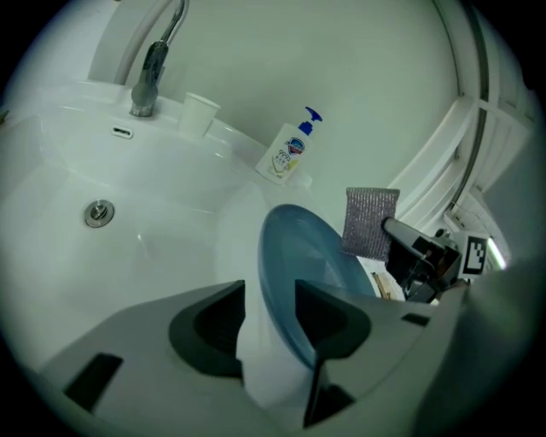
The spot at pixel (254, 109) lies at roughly 35.2 cm from the camera.
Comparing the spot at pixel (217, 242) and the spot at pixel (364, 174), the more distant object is the spot at pixel (364, 174).
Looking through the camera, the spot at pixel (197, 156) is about 21.8 cm away.
